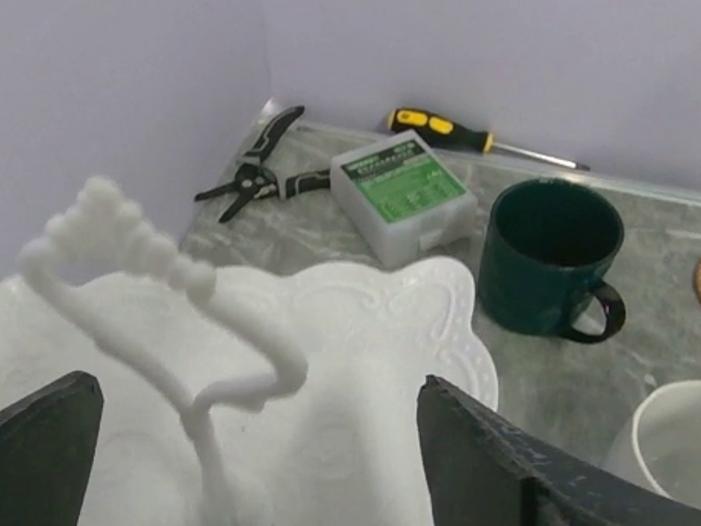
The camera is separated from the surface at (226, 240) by 580 millimetres.
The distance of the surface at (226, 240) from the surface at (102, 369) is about 399 millimetres.
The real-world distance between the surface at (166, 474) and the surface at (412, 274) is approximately 93 millimetres.
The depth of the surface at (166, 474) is 170 millimetres.
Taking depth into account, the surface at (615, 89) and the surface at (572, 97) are 36 millimetres apart.
